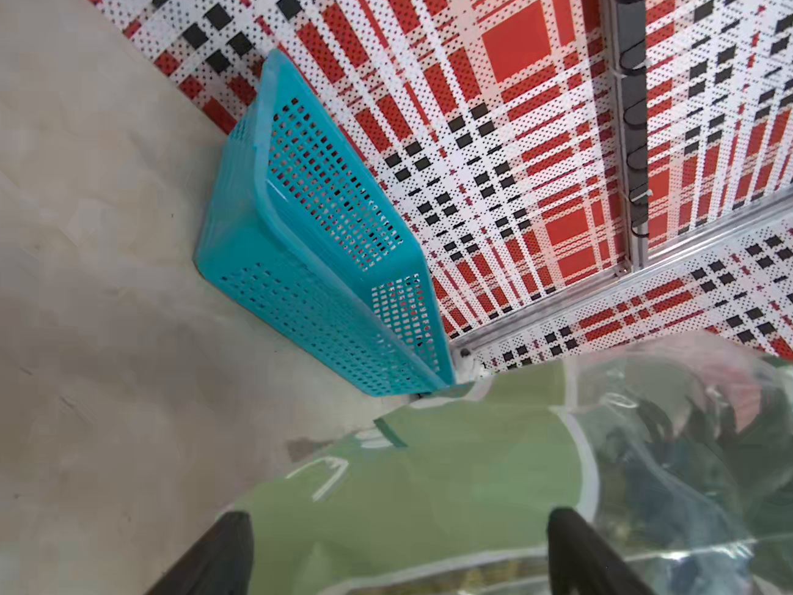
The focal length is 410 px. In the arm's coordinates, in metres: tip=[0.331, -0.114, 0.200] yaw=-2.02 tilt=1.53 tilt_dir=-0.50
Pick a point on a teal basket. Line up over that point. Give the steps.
Teal basket: at (348, 310)
Where the gripper would land: below the image
Gap right in the image: about 0.061 m
Gap up in the image: about 0.242 m
Image right, in the arm's axes = (cos(yaw), sin(yaw)) = (cos(-2.02), sin(-2.02)) = (-0.434, -0.901)
Image up, in the arm's axes = (-sin(yaw), cos(yaw)) = (0.901, -0.434)
Move = gap right * image right + gap up * image up = 0.061 * (-0.434, -0.901) + 0.242 * (0.901, -0.434) = (0.192, -0.160) m
Goal = tip + move = (0.331, -0.114) + (0.192, -0.160) = (0.523, -0.274) m
Length of the move = sqrt(0.192^2 + (-0.160)^2) = 0.250 m
Already lined up (within 0.02 m)? 0.250 >= 0.02, so no
